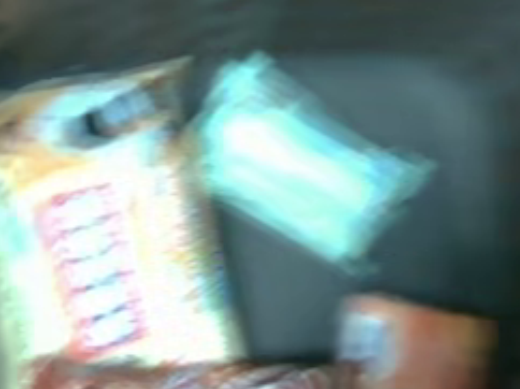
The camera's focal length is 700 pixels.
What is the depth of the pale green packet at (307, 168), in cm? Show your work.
Physical size ≈ 12.8 cm
Endpoints: (205, 103), (388, 221)
Apparent size = sqrt((388 - 205)^2 + (221 - 103)^2) = 218 px
Depth = focal length * physical size / apparent size = 700 * 12.8 / 218 = 41.1 cm
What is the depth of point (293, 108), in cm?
41.4
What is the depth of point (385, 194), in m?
0.415
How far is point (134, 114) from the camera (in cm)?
36.6
